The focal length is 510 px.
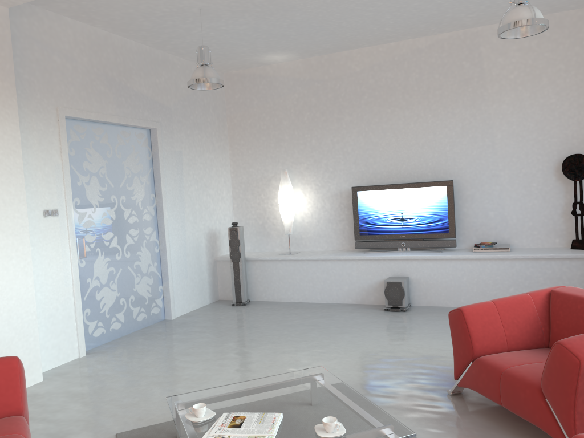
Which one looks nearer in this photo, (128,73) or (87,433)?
(87,433)

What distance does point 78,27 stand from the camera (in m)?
5.35

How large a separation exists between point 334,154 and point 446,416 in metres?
4.63

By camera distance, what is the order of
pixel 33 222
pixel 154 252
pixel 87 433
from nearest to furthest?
pixel 87 433
pixel 33 222
pixel 154 252

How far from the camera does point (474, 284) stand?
615 centimetres

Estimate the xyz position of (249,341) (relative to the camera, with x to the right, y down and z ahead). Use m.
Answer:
(-0.45, 1.30, 5.35)

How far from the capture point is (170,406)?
309cm

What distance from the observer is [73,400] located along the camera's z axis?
405cm

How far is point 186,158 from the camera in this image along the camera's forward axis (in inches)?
276

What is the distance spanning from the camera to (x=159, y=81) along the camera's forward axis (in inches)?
258

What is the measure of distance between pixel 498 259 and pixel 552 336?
266cm

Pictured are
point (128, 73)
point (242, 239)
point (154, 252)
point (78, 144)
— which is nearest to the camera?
point (78, 144)

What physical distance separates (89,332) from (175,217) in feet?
6.26

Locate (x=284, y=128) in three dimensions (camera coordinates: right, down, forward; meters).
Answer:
(-0.12, -1.38, 7.67)

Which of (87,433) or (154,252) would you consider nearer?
(87,433)

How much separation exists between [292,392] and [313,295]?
12.6ft

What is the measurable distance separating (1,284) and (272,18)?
3836 mm

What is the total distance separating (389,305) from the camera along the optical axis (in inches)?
247

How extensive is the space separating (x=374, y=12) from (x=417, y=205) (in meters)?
2.49

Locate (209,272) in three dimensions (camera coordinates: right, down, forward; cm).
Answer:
(-121, 78, 744)

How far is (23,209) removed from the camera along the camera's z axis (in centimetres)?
445

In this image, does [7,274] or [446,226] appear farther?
[446,226]

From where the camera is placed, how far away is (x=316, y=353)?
189 inches
